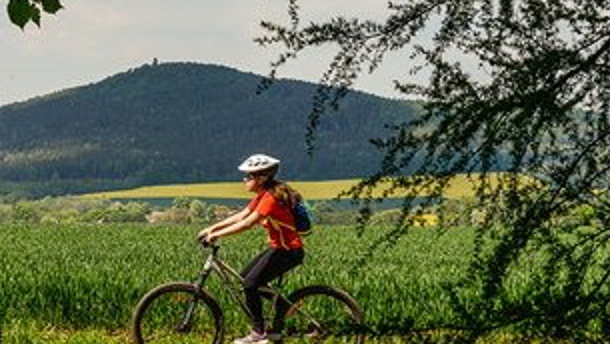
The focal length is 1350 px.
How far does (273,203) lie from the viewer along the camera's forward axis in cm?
1179

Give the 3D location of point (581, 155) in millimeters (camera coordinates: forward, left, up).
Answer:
(6114, -1224, 78)

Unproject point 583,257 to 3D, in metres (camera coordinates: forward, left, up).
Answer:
(6.15, -1.24, -0.38)

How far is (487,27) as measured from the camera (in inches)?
240

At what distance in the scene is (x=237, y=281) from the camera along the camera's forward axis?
42.1ft

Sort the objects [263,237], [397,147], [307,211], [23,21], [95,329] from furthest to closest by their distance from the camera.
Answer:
[263,237]
[95,329]
[307,211]
[23,21]
[397,147]

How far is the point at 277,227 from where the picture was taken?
11.9m

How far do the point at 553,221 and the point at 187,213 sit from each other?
63.6 metres

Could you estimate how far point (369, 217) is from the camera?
6.03 meters

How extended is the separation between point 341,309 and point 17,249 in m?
22.7

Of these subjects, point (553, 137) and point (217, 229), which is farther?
point (217, 229)

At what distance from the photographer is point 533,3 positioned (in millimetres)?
6144

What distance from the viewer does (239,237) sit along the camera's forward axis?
42397mm

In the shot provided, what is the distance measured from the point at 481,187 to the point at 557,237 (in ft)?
1.36

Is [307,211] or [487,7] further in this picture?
[307,211]

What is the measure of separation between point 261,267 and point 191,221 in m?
50.1

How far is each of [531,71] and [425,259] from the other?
22737 millimetres

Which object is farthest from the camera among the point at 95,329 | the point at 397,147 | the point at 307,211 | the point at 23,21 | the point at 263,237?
the point at 263,237

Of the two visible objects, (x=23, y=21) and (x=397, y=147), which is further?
(x=23, y=21)

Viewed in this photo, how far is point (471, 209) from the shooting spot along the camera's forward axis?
6058mm

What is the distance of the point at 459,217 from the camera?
5953 mm

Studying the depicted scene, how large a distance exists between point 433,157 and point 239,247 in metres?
30.0

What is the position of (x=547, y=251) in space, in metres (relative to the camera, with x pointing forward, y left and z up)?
(6.11, -1.07, -0.35)
